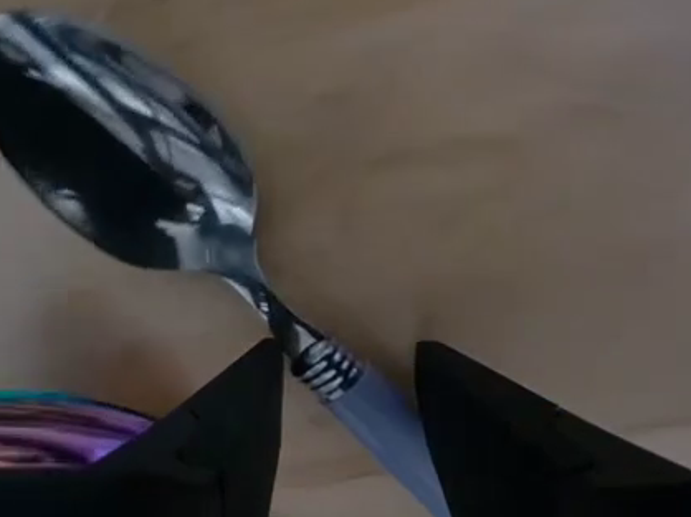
- Estimate the straight-line distance from the gripper tips to the silver spoon seen at 116,146. (Unit: cm)
- 6.2 centimeters
- Using the camera on my hand, how far up or down is the iridescent purple spoon bowl seen at 9,435 from where I point (cm)?
- 1.5 centimeters down
- Could you tell me how far to the left or right the iridescent purple spoon bowl seen at 9,435 is from the fingers (cm)?
- 7.4 centimeters left
